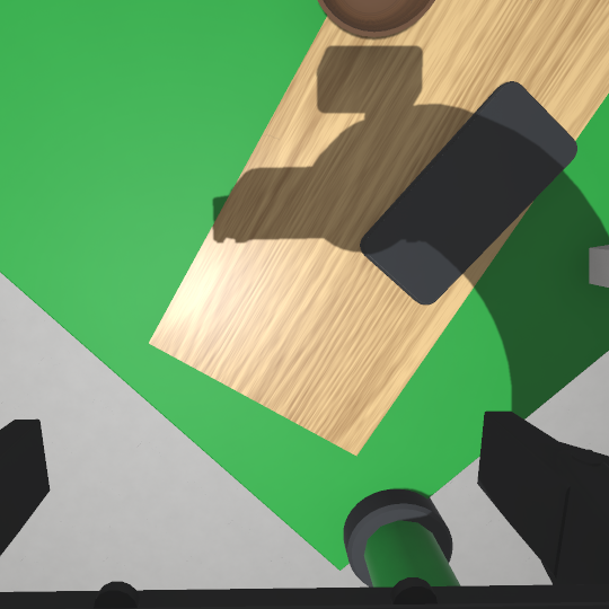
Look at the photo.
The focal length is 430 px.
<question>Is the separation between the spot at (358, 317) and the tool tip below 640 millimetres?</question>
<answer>Yes.</answer>
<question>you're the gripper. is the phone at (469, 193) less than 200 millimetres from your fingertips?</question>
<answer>No.</answer>
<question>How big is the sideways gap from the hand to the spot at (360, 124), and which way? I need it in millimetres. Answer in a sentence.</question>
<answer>The left/right gap between the gripper fingers and the spot at (360, 124) measures 75 millimetres to the right.</answer>
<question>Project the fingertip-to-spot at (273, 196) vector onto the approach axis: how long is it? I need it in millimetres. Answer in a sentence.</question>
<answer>The forward offset of the spot at (273, 196) from the gripper's fingertips along the gripper's pointing direction is 244 millimetres.</answer>
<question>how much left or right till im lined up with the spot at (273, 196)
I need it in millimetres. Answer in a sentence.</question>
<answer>Laterally, the spot at (273, 196) lies away from the gripper tips by 11 millimetres to the right.</answer>
